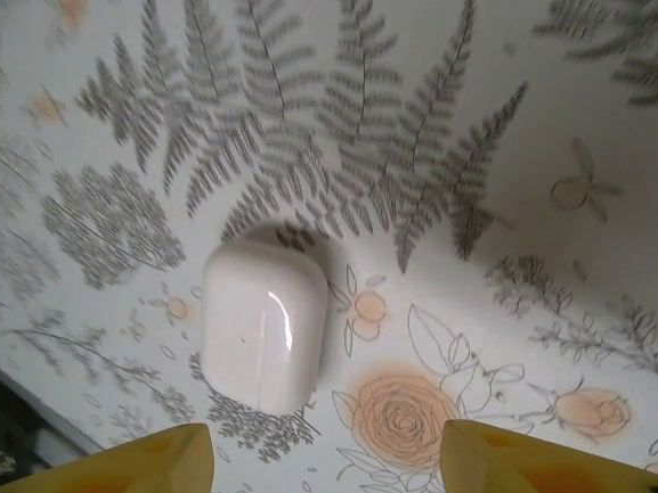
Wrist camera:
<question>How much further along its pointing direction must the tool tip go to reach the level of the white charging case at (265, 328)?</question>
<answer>approx. 0.053 m</answer>
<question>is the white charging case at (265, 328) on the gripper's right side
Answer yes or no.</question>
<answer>no</answer>
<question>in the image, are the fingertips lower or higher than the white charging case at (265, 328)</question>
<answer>lower</answer>
